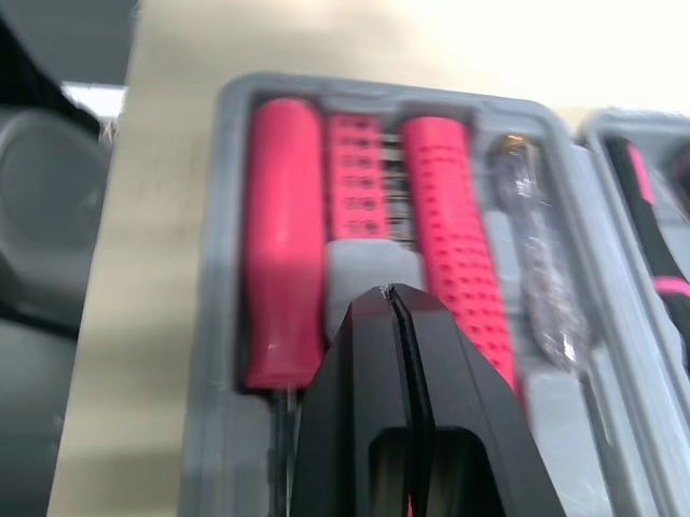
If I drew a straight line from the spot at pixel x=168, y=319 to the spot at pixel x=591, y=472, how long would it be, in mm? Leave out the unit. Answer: 117
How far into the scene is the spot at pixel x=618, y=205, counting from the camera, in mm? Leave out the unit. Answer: 144
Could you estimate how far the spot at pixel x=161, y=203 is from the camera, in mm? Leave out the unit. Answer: 131
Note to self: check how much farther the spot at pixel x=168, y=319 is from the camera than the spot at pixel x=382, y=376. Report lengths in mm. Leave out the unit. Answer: 53
